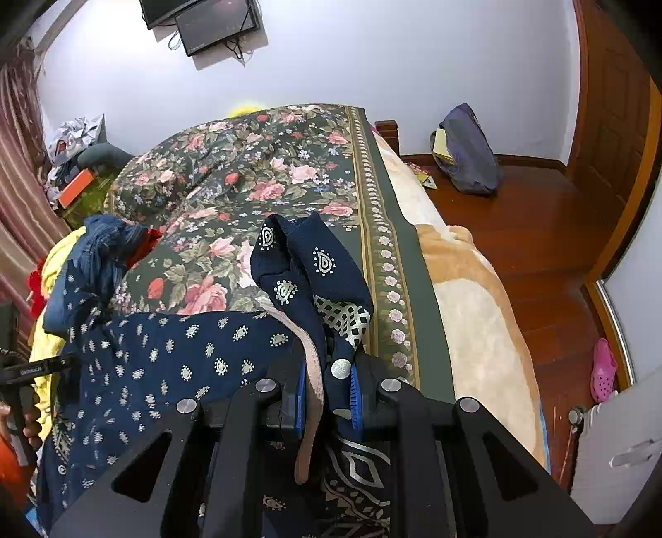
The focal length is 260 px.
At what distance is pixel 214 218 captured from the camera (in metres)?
0.320

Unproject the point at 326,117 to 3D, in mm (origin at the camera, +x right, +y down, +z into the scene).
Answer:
(8, -382, 541)

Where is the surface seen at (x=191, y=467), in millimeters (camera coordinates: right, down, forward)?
(-36, 52, 47)

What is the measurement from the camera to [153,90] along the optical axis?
940 mm

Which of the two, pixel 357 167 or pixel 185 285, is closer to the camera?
pixel 185 285

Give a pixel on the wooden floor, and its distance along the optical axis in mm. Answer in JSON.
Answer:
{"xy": [538, 232], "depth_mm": 866}

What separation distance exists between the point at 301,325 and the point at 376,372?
1.62 inches

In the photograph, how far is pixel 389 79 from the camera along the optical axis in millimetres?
978

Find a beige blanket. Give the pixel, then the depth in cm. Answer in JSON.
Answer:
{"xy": [468, 298], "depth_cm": 20.3}

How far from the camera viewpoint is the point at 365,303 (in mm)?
115

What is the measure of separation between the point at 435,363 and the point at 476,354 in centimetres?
4.1

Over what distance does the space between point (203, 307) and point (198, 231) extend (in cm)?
12.4

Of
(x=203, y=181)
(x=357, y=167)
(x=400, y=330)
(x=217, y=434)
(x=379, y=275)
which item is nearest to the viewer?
(x=217, y=434)

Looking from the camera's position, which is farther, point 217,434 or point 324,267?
point 324,267

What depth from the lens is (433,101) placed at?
1.034 metres

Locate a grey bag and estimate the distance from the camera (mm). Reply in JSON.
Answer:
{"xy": [468, 153], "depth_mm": 1004}

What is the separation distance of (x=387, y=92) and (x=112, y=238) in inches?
52.02

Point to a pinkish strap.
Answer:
[313,373]

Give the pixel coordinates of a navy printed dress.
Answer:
[174, 364]

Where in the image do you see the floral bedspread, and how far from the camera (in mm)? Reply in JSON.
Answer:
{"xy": [257, 174], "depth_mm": 441}

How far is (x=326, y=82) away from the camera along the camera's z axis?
1.018 metres

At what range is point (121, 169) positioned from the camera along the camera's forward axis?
1202mm

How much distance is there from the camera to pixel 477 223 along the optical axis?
966 mm
